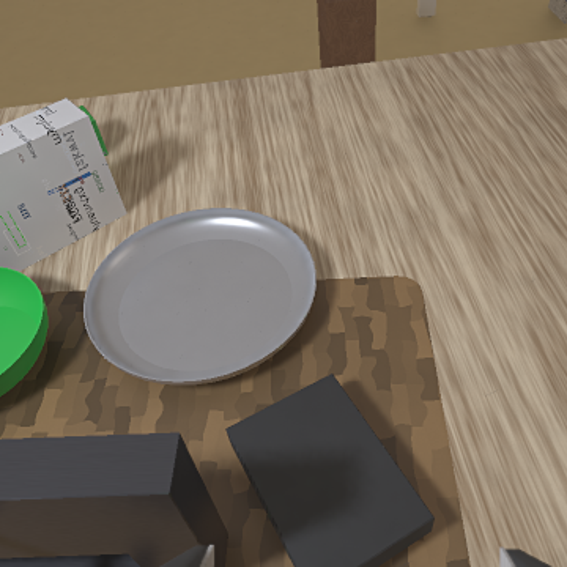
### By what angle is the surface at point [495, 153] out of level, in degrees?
0 degrees

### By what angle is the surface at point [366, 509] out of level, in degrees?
0 degrees

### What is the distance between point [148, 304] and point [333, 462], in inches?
7.5 inches

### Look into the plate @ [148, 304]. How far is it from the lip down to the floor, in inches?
0.7 inches

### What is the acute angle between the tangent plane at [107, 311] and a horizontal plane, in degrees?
26 degrees

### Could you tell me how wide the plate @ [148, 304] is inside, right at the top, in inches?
6.3 inches

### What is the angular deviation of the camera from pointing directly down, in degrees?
42 degrees

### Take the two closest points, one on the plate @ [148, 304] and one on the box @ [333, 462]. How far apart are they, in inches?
1.3 inches

